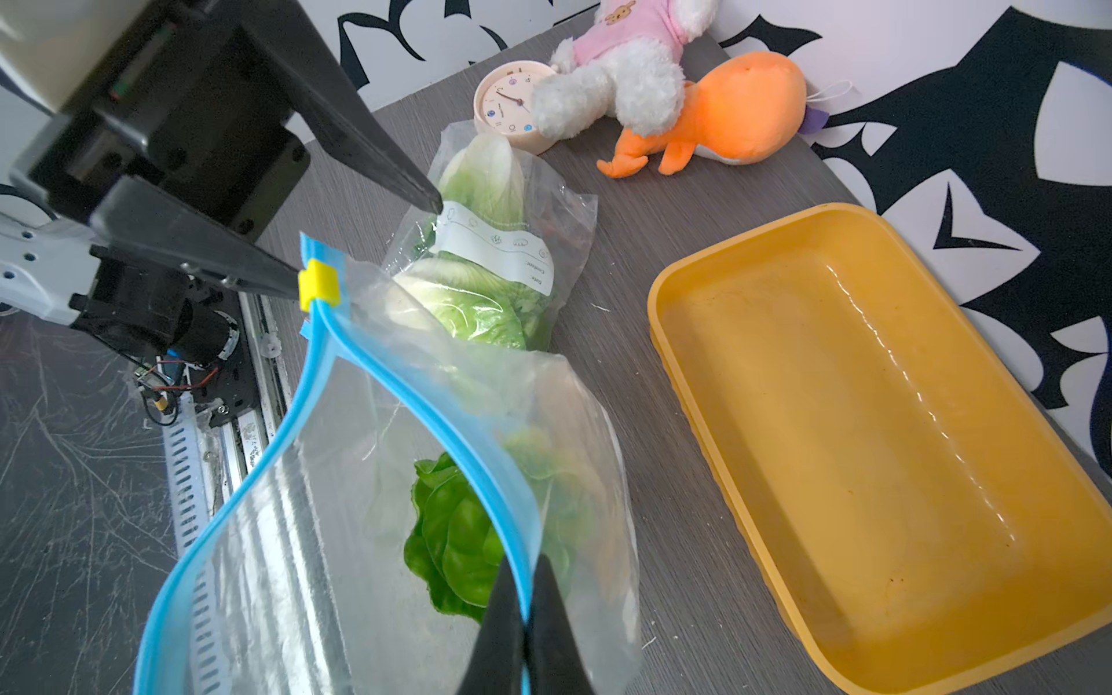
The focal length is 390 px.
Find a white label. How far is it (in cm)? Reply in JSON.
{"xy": [511, 254], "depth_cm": 37.5}
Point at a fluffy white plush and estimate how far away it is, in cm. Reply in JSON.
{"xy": [627, 85], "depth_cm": 41.0}
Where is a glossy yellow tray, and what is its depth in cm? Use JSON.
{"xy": [924, 519], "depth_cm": 34.3}
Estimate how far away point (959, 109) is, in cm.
35.8
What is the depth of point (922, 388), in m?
0.370
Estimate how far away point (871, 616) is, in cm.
32.7
